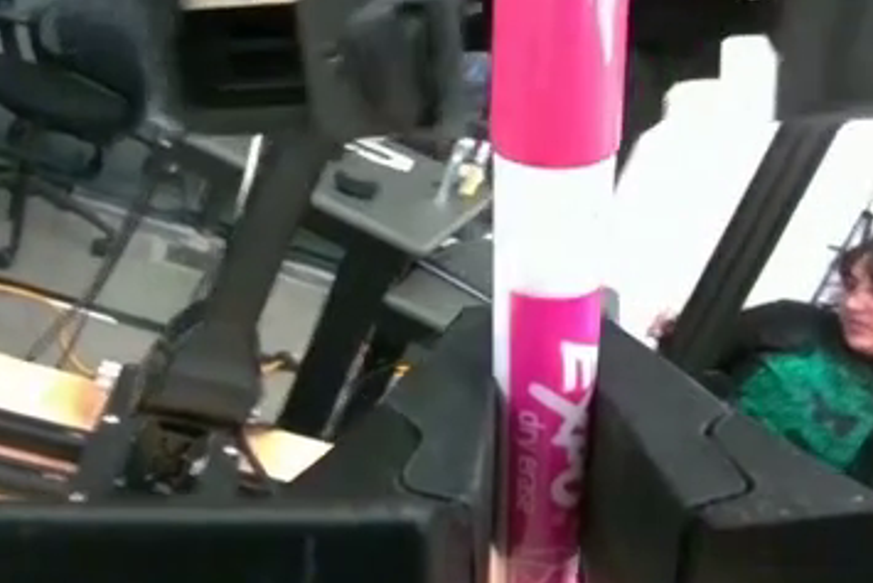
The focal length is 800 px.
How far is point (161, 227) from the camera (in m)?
3.17
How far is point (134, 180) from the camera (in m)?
3.29
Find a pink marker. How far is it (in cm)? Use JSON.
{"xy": [559, 116], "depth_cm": 7.0}
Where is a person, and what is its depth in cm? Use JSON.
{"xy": [861, 365], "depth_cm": 144.6}
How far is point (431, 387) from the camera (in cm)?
7.7
